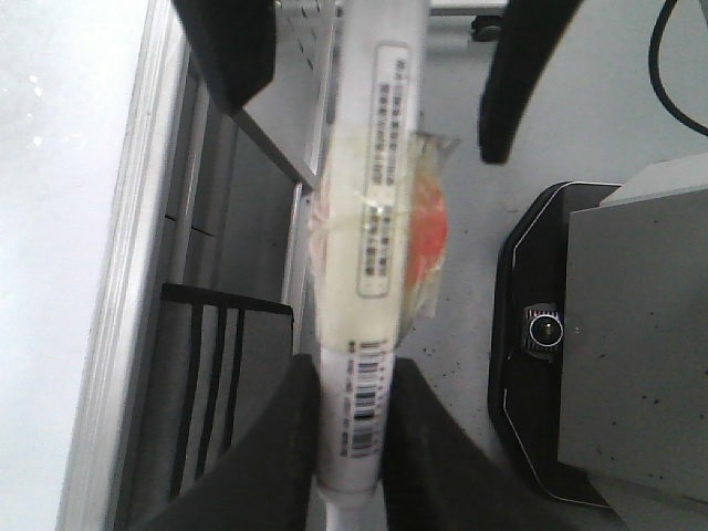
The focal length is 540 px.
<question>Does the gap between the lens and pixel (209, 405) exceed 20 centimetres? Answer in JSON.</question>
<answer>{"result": true}</answer>
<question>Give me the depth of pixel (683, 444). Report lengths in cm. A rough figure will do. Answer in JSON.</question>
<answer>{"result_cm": 54}</answer>
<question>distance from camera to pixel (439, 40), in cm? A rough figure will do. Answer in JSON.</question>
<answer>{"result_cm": 114}</answer>
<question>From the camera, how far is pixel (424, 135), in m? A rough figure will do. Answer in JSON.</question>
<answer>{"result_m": 0.10}</answer>
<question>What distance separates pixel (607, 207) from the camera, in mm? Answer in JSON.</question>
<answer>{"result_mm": 725}</answer>
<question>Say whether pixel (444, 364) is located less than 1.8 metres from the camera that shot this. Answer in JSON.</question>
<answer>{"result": true}</answer>
